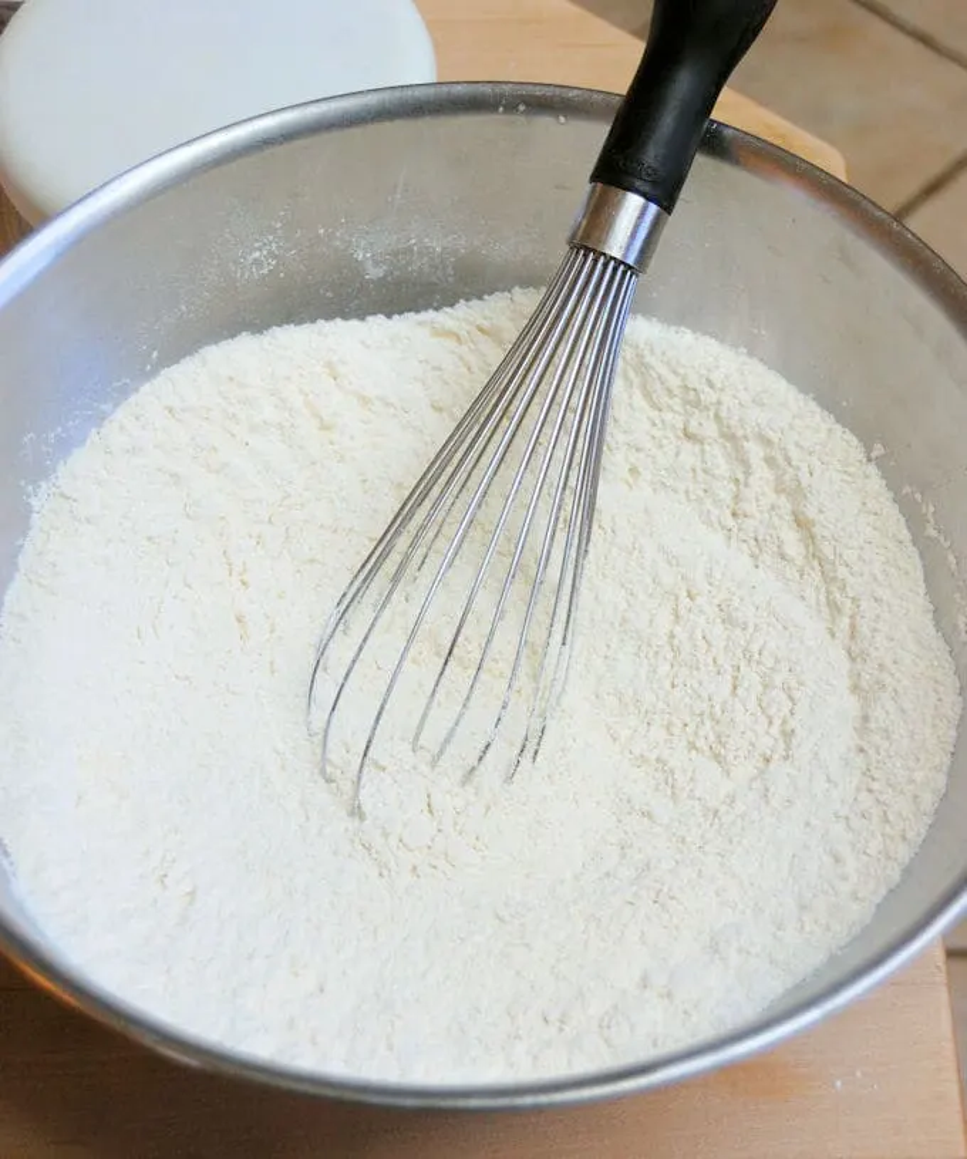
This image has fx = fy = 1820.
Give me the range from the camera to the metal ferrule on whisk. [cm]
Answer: About 46.4 cm.
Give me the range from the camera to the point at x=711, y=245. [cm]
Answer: About 53.0 cm.
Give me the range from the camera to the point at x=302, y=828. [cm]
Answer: About 47.0 cm.
